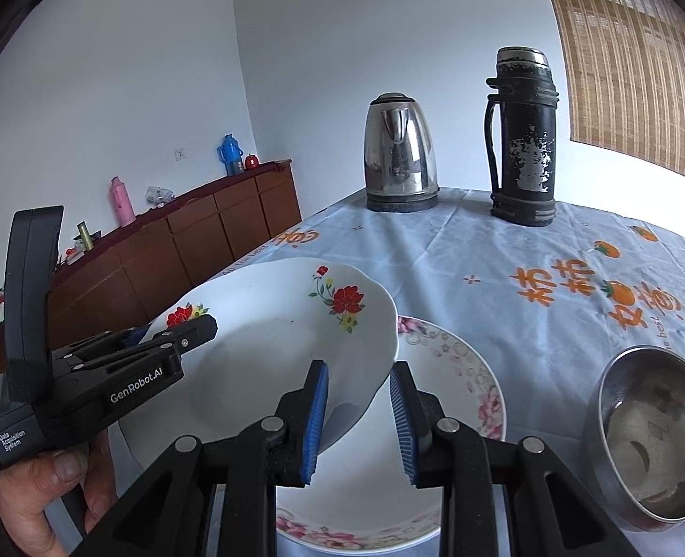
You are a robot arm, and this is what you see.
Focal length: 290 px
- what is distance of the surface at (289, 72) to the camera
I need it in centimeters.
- 189.0 cm.
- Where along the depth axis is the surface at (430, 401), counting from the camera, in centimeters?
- 8.9 cm.
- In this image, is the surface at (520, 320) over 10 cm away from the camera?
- Yes.
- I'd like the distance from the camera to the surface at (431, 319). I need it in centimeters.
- 26.7 cm.
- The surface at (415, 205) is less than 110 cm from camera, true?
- Yes.
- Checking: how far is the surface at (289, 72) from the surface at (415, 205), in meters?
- 2.122 m.
